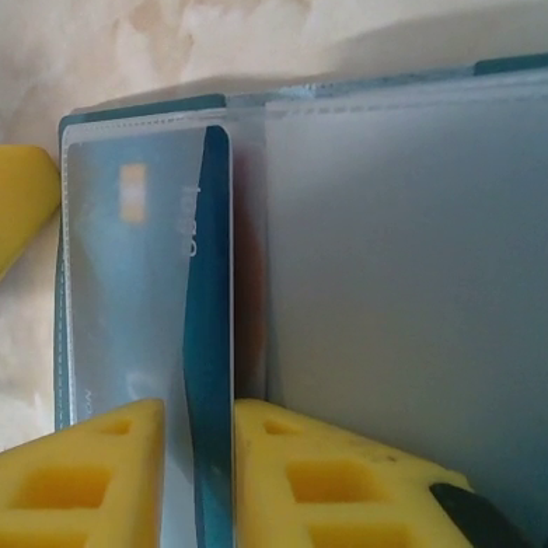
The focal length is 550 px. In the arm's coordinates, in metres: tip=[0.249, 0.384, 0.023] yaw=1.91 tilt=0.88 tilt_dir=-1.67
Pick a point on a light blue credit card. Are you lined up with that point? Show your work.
Light blue credit card: pixel (124, 268)
Going straight down, the gripper lands at: (226, 414)
Offset right in the image ≈ -0.034 m
Offset up in the image ≈ 0.021 m
Image right, in the arm's axes = (cos(yaw), sin(yaw)) = (cos(1.91), sin(1.91)) = (-0.333, 0.943)
Image up, in the arm's axes = (-sin(yaw), cos(yaw)) = (-0.943, -0.333)
Move = offset right × image right + offset up × image up = -0.034 × (-0.333, 0.943) + 0.021 × (-0.943, -0.333) = (-0.008, -0.039) m
New position = tip + move = (0.249, 0.384) + (-0.008, -0.039) = (0.241, 0.345) m
Distance to move = √((-0.008)² + (-0.039)²) = 0.040 m
Lined up (within 0.02 m)? 0.040 ≥ 0.02, so no
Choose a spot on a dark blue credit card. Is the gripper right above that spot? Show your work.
Dark blue credit card: pixel (210, 254)
Going straight down, the gripper lands at: (226, 414)
Offset right in the image ≈ -0.005 m
Offset up in the image ≈ 0.027 m
Image right, in the arm's axes = (cos(yaw), sin(yaw)) = (cos(1.91), sin(1.91)) = (-0.333, 0.943)
Image up, in the arm's axes = (-sin(yaw), cos(yaw)) = (-0.943, -0.333)
Move = offset right × image right + offset up × image up = -0.005 × (-0.333, 0.943) + 0.027 × (-0.943, -0.333) = (-0.024, -0.014) m
New position = tip + move = (0.249, 0.384) + (-0.024, -0.014) = (0.225, 0.370) m
Distance to move = √((-0.024)² + (-0.014)²) = 0.028 m
Lined up (within 0.02 m)? 0.028 ≥ 0.02, so no
